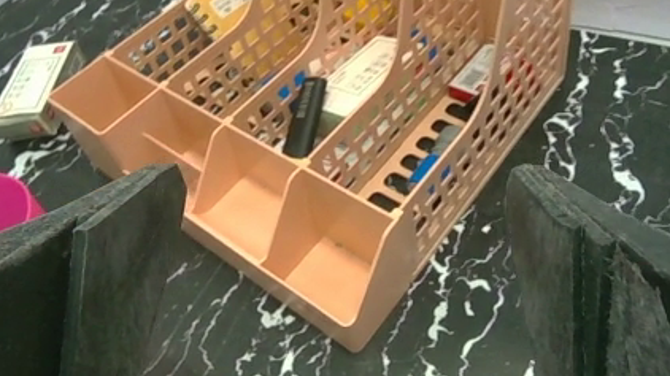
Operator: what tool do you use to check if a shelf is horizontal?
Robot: A spirit level
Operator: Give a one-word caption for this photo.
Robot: Storage
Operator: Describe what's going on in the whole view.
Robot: A peach plastic rack with several slots and lattice dividers sits between two dark gripper jaws. Small boxes, a black cylindrical item and a few other small items are in the slots. Another small box lies to the left, with part of a bright pink object at the edge.
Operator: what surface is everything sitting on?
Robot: A black surface with white marble-like veining.
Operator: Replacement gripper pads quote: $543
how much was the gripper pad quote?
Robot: $543
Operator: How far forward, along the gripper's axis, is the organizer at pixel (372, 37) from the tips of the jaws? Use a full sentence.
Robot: Ignoring sideways offset, the organizer at pixel (372, 37) is ahead of the fingertips along the gripper's axis by 14in.
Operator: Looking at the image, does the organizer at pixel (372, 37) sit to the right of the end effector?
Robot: Yes.
